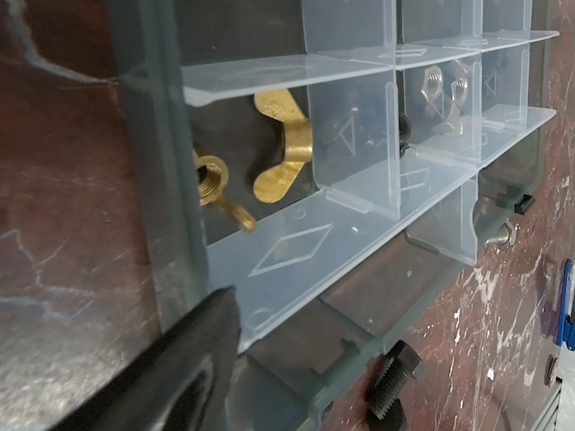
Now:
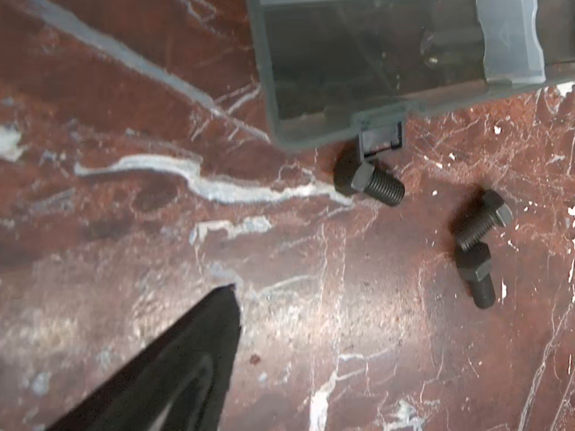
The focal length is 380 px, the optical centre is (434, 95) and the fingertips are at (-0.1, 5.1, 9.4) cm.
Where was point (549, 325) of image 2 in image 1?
[433, 425]
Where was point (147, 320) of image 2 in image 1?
out of view
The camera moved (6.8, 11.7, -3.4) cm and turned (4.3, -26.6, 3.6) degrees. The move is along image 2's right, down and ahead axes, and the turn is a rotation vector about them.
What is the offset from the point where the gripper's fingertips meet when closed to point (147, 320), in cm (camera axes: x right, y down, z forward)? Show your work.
In image 1: out of view, so can't triangulate
Depth ≈ 17.8 cm
Right of the camera ≈ -13.6 cm
Down from the camera ≈ 9.9 cm
From the fingertips = (right, down, depth) − fingertips = (-13.6, 9.9, 17.8) − (-0.1, 5.1, 9.4) = (-13.5, 4.8, 8.4) cm
If I closed now, would that point be between the fingertips? no
